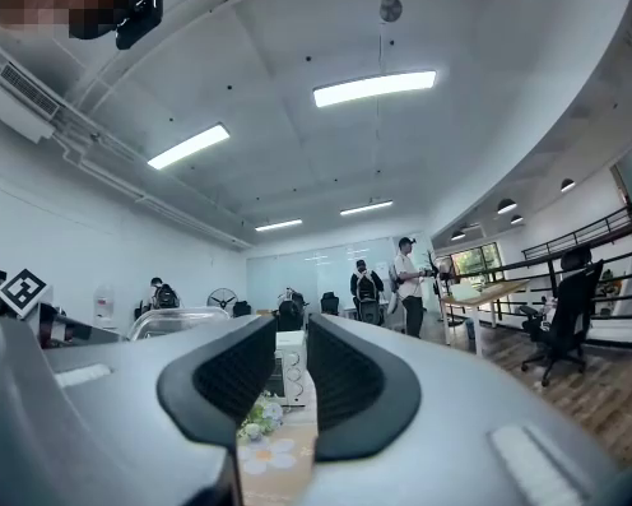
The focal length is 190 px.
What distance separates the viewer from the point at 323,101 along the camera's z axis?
1.440 metres

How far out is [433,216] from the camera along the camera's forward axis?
4.521 meters

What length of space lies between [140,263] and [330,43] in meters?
4.366

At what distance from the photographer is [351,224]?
5.313 m

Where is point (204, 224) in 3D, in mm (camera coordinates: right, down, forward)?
(-2388, -551, 3696)

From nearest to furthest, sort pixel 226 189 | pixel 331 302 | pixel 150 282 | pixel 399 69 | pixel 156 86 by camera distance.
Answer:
pixel 156 86, pixel 399 69, pixel 150 282, pixel 226 189, pixel 331 302

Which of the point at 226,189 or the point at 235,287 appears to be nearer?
the point at 226,189

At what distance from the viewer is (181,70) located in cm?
129.7

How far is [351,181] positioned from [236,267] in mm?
4119

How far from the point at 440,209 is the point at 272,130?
4049 millimetres

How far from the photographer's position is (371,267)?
16.525 ft

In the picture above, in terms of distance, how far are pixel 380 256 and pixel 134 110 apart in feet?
19.189

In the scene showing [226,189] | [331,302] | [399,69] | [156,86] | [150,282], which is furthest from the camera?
[331,302]

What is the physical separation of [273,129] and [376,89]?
1.863 meters

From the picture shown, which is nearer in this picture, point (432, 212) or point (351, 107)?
point (351, 107)

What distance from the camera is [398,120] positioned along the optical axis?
2809 mm

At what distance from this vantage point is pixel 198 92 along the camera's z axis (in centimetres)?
166.1

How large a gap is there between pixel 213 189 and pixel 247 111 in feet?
7.749

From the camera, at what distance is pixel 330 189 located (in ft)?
15.853

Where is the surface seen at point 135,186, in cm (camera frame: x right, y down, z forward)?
(-276.1, -92.6, 209.7)

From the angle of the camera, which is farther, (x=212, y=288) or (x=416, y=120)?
(x=212, y=288)

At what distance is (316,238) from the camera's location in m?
5.452

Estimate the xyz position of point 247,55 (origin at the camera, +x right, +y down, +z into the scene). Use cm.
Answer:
(-71.2, -218.8, 138.8)
